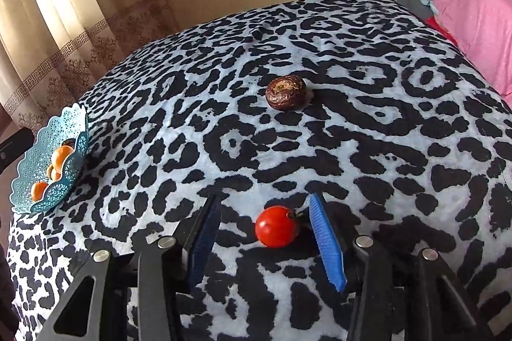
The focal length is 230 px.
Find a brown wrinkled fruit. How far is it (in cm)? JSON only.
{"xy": [286, 92], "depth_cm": 21.1}
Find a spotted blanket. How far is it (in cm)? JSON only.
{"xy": [379, 154], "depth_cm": 16.4}
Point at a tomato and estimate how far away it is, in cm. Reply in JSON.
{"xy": [277, 226], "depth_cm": 13.1}
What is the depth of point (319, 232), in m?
0.10
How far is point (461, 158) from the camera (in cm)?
13.4
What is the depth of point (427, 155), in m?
0.15
